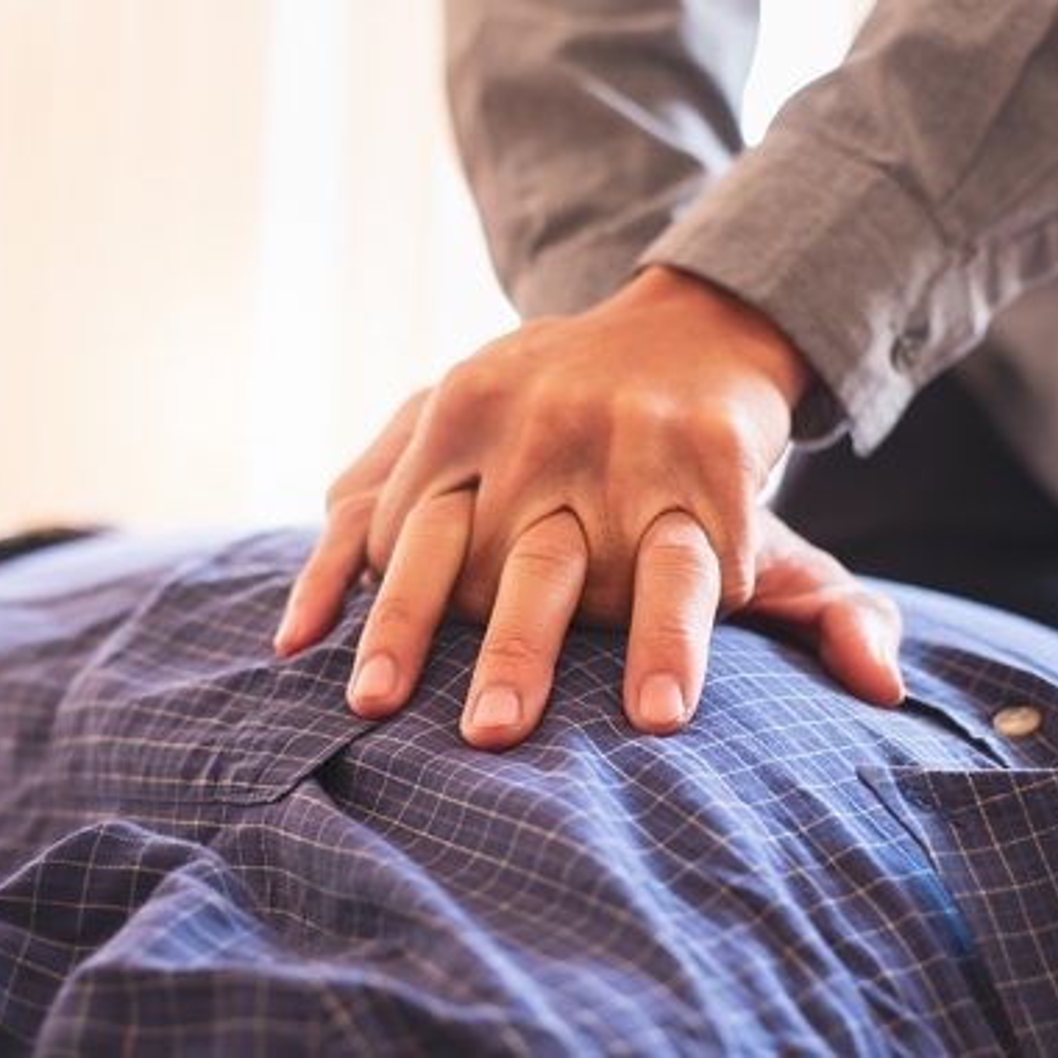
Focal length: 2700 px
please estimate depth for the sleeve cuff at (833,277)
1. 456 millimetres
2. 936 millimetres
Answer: 2.
